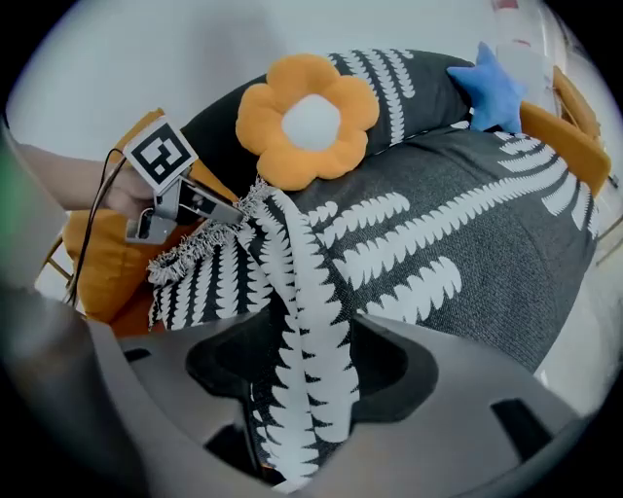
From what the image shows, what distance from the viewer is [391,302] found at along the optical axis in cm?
12.9

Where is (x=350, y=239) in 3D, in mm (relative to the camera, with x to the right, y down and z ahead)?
(48, -7, 180)

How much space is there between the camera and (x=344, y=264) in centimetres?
15.9

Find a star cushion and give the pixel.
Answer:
(492, 83)

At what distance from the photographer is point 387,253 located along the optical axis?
15.9 centimetres

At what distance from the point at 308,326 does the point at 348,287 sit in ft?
0.169

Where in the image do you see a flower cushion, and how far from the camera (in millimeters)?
(310, 120), 247 millimeters

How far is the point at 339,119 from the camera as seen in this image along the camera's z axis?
25.2cm

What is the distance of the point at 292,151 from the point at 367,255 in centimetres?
26.1

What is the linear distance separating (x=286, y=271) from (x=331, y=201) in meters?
0.152

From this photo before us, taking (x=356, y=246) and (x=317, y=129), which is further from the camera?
(x=317, y=129)

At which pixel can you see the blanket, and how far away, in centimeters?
(438, 225), 15.6 centimeters

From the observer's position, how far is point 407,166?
248 millimetres

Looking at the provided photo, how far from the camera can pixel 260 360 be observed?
0.075 meters

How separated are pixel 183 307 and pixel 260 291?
203 millimetres

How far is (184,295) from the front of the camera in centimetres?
24.7

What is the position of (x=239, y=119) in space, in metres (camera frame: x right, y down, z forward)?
(-0.148, -0.257, 0.225)

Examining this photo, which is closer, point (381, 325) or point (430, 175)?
point (381, 325)

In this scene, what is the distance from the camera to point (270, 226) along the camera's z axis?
9.33 inches

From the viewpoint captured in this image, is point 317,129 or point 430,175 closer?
point 430,175
